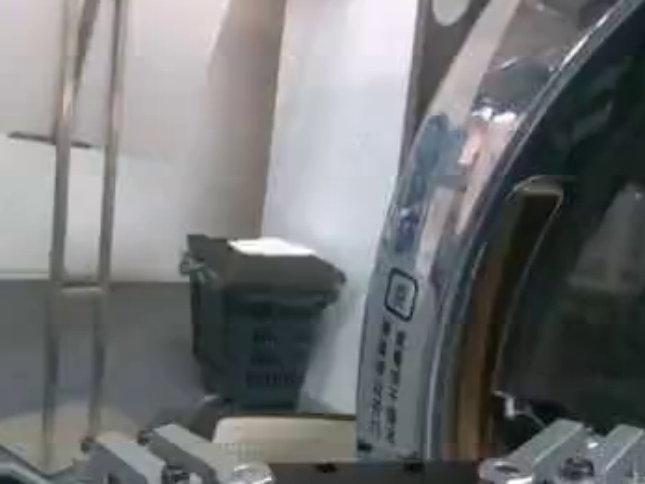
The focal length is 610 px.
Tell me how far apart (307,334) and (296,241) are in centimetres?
39.3

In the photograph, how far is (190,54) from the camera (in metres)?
1.49

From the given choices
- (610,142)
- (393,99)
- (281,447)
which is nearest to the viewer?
(610,142)

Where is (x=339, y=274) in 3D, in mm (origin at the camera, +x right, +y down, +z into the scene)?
(48, 92, 1695)

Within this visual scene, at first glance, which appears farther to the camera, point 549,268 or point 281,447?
point 281,447

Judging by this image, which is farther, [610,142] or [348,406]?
[348,406]

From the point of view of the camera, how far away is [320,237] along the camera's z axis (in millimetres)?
1823

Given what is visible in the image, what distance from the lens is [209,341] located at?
1.72 m

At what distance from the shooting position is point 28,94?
4.137 ft

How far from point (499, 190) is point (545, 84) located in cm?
4.3

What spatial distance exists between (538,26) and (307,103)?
169.0 centimetres

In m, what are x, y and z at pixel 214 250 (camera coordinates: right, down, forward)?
(-0.315, 0.026, 1.784)

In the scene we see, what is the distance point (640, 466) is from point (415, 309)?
0.459 feet

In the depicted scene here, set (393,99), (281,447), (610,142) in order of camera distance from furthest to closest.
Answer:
(393,99), (281,447), (610,142)

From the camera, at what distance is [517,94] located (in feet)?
0.77

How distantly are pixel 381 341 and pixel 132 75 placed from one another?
1.29 meters

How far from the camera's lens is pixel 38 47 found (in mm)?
1245

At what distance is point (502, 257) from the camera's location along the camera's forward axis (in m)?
0.26

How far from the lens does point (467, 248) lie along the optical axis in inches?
9.94

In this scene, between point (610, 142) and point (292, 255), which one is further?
point (292, 255)

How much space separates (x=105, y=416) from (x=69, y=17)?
0.93m

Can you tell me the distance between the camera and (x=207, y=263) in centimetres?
167.7

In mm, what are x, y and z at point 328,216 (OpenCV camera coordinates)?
(17, -72, 1784)
